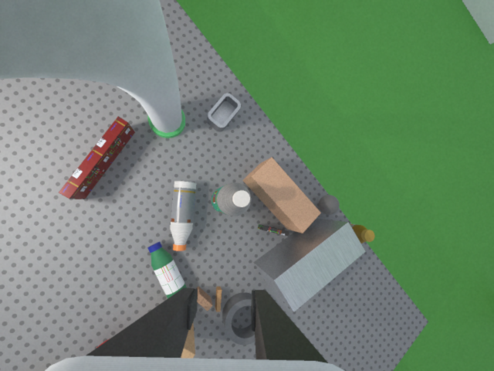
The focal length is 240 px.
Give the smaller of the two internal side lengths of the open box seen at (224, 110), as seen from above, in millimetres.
39
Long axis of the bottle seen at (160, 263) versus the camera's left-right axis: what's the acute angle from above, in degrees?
64
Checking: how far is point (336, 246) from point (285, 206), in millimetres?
143
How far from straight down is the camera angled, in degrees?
15
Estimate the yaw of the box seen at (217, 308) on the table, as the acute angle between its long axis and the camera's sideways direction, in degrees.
87
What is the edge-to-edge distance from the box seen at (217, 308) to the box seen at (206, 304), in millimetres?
13
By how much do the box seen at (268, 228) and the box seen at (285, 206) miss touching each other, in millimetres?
12
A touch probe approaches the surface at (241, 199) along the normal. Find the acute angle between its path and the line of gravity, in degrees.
0
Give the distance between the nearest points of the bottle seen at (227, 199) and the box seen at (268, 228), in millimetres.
81
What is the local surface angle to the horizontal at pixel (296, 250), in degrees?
90
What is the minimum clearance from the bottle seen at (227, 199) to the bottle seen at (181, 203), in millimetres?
42
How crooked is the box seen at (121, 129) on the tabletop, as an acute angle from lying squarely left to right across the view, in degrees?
58
